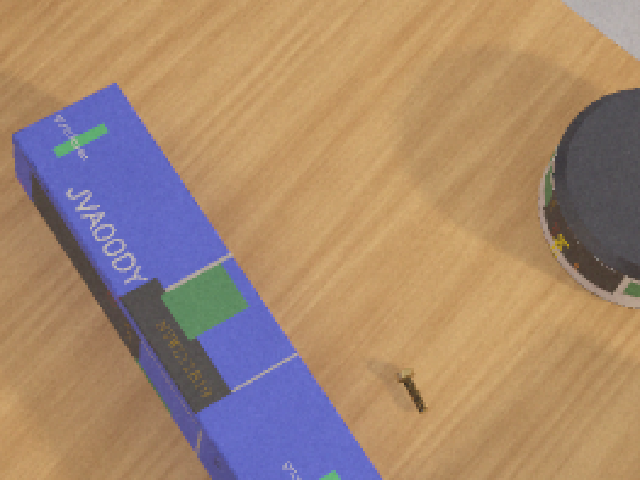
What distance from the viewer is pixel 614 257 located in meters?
0.693

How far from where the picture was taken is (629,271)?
0.693 m

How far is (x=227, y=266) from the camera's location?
2.195 feet

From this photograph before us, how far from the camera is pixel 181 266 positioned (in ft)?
2.188
